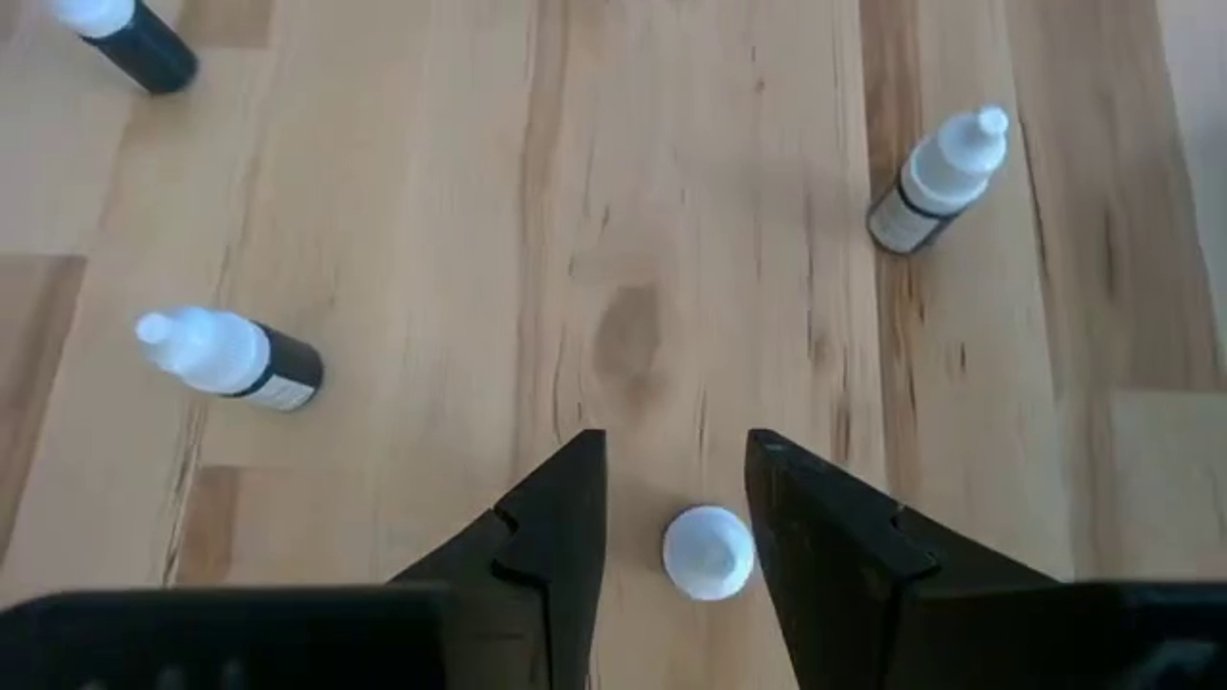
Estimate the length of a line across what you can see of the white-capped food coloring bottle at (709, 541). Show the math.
Real size ≈ 1.9 cm
Endpoints: (709, 506), (709, 600)
Apparent size = 600 − 506 = 94 px
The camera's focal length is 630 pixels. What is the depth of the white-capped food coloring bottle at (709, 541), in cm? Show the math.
Distance = focal length × real size ÷ apparent size = 630 × 1.9 ÷ 94 = 12.7 cm
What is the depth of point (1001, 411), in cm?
15.8
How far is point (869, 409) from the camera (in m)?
0.159
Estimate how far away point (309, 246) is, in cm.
17.3
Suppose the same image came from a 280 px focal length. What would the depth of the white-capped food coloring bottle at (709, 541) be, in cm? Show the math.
Distance = focal length × real size ÷ apparent size = 280 × 1.9 ÷ 94 = 5.7 cm
